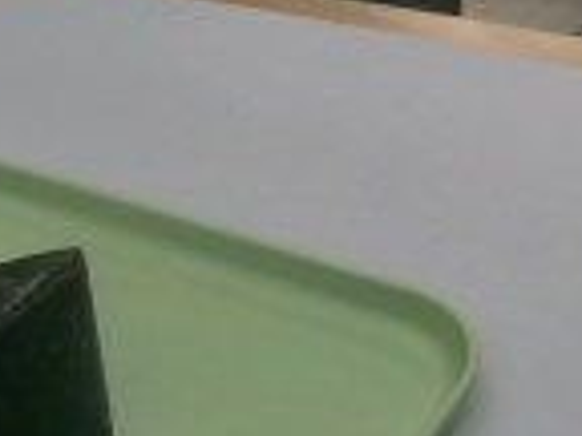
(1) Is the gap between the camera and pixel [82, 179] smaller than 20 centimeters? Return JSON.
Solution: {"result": false}
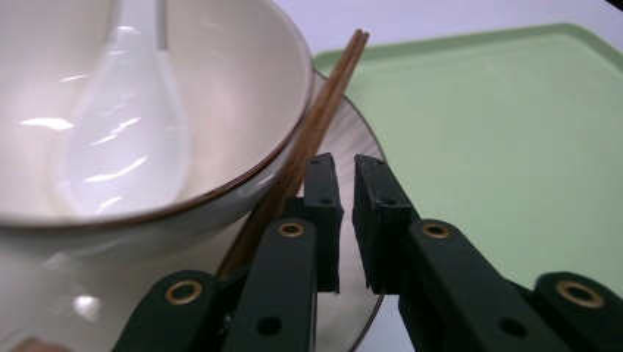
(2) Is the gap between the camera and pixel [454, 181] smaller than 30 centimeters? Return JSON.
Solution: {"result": true}
